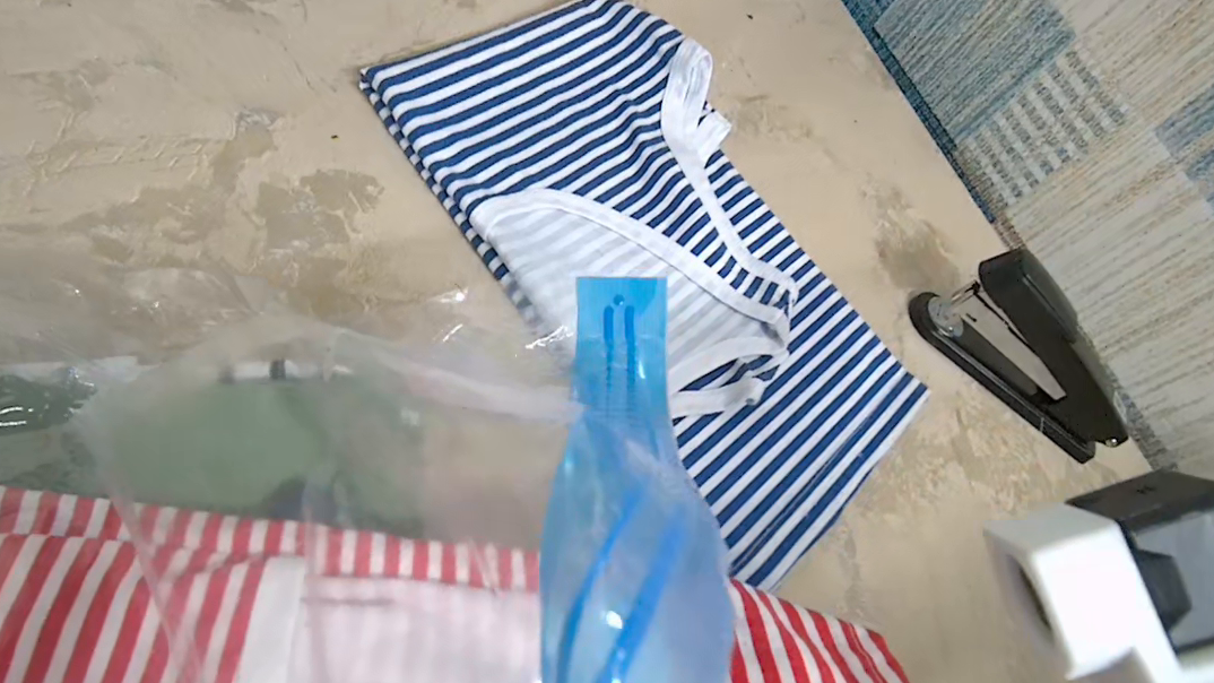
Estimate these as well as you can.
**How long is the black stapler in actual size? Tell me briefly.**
About 13.0 cm, I think.

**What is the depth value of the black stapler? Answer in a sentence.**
I'd say 46.7 cm.

